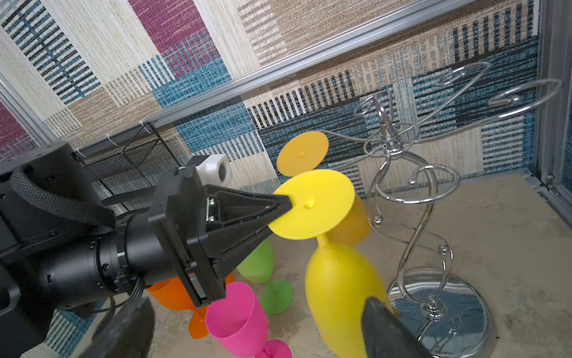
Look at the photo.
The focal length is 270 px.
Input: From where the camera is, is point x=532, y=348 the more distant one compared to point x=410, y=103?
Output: No.
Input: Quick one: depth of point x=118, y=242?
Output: 197 mm.
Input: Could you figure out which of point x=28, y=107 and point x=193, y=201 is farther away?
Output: Point x=28, y=107.
